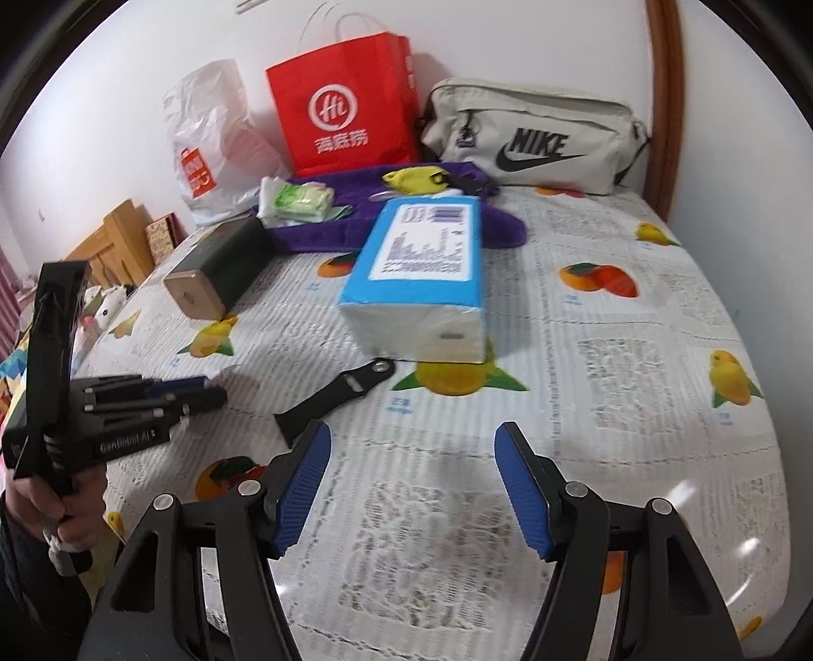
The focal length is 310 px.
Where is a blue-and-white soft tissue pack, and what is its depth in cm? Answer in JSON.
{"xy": [410, 301], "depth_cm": 18.1}
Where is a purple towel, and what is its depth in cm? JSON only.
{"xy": [503, 230], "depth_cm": 30.0}
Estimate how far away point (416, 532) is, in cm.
14.1
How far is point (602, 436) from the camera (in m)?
0.160
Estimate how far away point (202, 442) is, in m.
0.193
